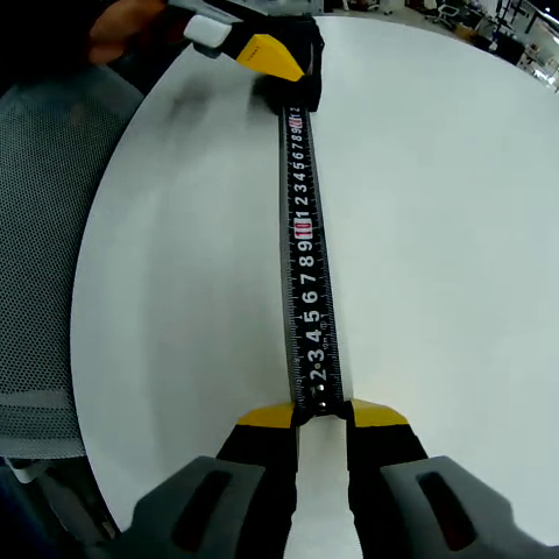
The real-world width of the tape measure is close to 2.4 cm.
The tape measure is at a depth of 12.9 cm.
